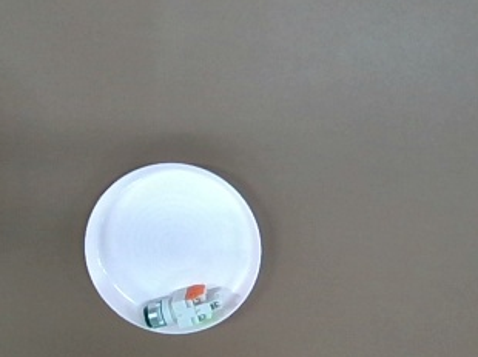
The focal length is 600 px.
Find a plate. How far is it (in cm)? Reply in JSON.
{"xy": [170, 226], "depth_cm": 63.2}
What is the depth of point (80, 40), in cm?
60.7
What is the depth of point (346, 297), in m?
0.639
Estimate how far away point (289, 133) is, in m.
0.613
